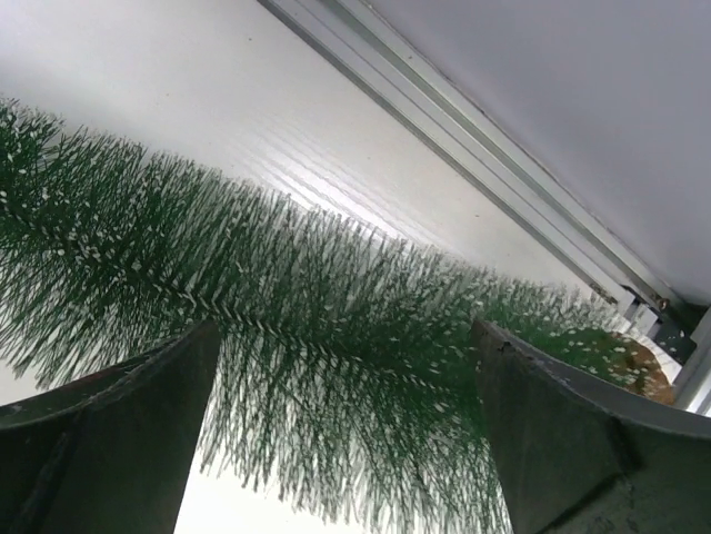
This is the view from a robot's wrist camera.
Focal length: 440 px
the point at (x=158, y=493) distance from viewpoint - 99 millimeters
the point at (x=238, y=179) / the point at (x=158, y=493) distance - 158 millimeters
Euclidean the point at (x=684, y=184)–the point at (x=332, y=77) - 196 millimeters
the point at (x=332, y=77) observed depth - 228 millimeters
